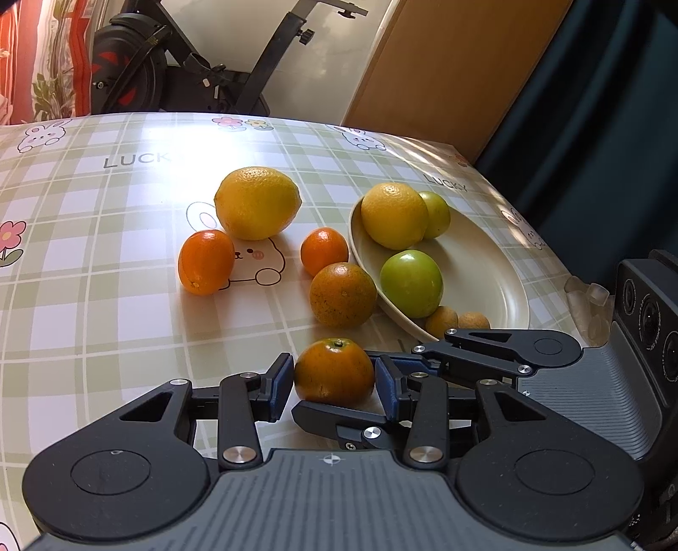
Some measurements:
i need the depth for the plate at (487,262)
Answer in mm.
312 millimeters
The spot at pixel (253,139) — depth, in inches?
13.3 inches
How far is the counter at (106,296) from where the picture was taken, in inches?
6.4 inches
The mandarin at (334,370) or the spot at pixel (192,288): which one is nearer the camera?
the mandarin at (334,370)
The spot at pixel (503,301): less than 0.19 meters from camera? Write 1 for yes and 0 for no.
0
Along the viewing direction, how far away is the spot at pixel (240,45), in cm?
93.3 centimeters
